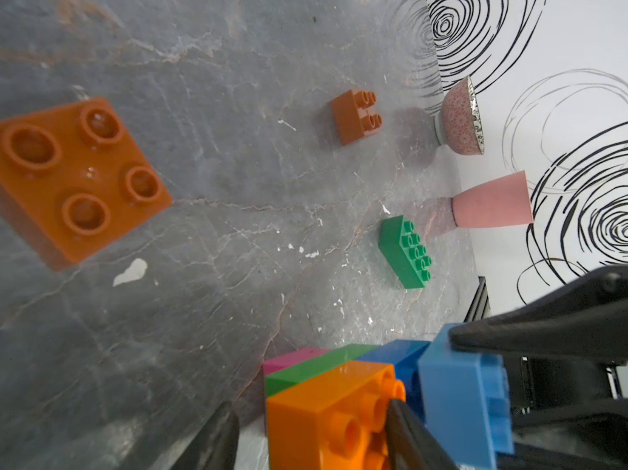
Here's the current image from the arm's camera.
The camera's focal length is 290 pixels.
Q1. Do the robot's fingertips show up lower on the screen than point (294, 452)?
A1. no

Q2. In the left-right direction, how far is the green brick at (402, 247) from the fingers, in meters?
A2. 0.078 meters to the right

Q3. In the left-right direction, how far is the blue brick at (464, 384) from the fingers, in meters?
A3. 0.051 meters to the right

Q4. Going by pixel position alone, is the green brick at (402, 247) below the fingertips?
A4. no

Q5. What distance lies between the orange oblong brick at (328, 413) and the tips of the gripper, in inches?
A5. about 1.0 inches

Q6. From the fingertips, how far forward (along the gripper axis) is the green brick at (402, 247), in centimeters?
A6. about 15.0 centimeters

